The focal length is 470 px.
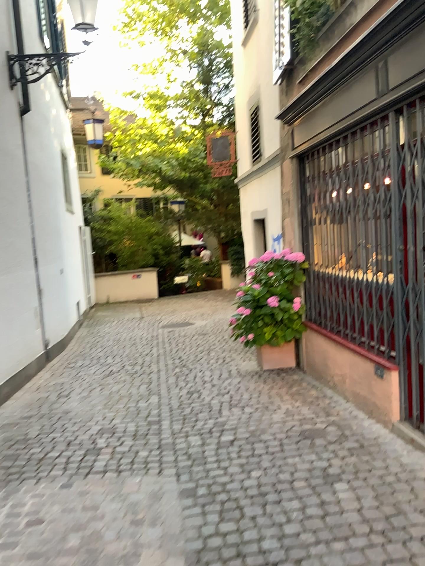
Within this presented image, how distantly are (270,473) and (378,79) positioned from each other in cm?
255

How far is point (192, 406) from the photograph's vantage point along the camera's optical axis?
4.22 metres

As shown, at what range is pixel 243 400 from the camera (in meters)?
4.28

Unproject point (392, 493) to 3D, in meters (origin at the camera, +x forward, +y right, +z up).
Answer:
(2.51, 0.96, -1.15)

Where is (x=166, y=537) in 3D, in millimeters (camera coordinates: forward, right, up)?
(2289, -220, -1263)

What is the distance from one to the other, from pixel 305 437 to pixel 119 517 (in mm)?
1423

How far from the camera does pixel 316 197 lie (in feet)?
14.5

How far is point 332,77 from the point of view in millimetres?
3477

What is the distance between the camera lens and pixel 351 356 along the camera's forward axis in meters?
3.83

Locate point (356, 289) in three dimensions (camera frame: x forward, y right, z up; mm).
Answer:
(3713, 1138, -101)

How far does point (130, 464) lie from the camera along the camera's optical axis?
123 inches

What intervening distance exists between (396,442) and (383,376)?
1.45 ft

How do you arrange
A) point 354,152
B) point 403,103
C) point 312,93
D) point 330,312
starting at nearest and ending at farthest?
point 403,103
point 354,152
point 312,93
point 330,312

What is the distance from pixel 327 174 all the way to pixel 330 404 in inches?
76.8

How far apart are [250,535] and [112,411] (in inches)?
87.7

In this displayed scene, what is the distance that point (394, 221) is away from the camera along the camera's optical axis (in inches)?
120

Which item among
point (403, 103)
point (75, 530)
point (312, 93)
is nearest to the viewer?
point (75, 530)

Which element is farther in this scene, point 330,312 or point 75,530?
point 330,312

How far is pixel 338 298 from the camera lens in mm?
4082

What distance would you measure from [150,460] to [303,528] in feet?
4.10

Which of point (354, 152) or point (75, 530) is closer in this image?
point (75, 530)

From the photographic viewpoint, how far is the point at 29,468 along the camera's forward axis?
3.13 m

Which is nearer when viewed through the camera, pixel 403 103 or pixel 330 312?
pixel 403 103
